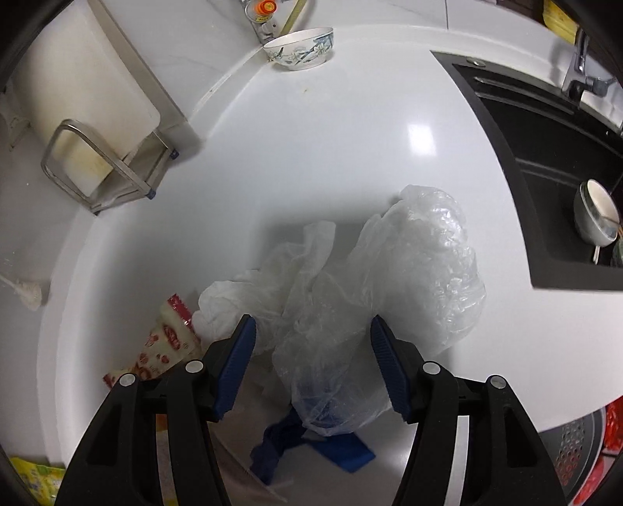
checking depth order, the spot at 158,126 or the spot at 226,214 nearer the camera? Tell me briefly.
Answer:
The spot at 226,214, it seems.
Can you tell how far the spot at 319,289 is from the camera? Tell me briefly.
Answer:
About 0.126m.
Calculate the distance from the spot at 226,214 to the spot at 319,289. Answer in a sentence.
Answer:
That's roughly 0.114m.
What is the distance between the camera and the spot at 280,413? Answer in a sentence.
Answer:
It's about 0.117m away.
